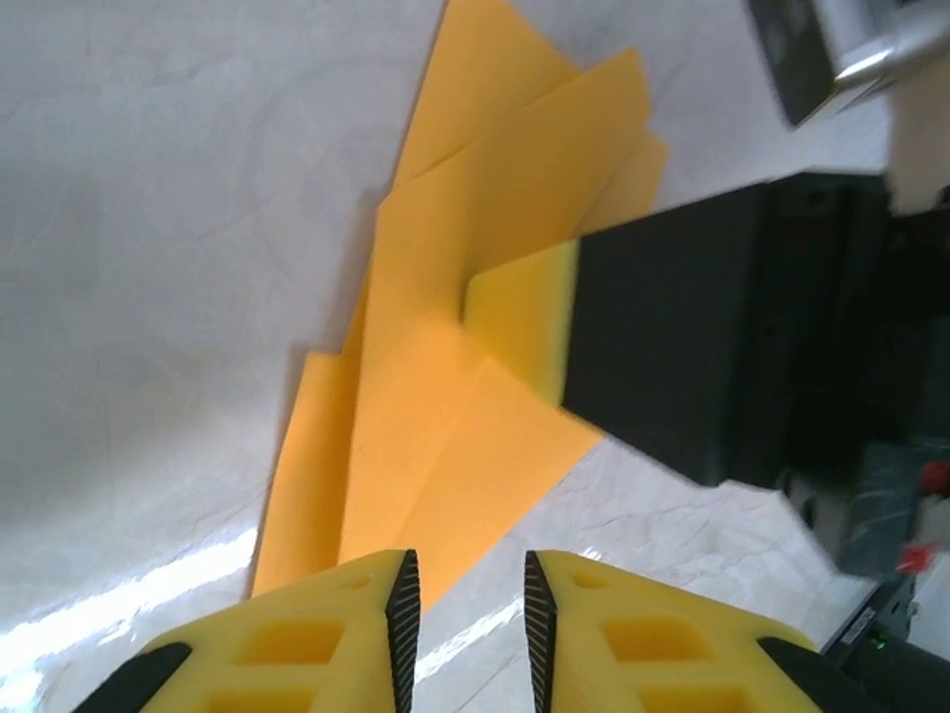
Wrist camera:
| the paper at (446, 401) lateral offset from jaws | Left 6 mm |
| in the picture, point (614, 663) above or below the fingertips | Below |
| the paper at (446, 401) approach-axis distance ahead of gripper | 65 mm |
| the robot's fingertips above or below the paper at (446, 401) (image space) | Below |
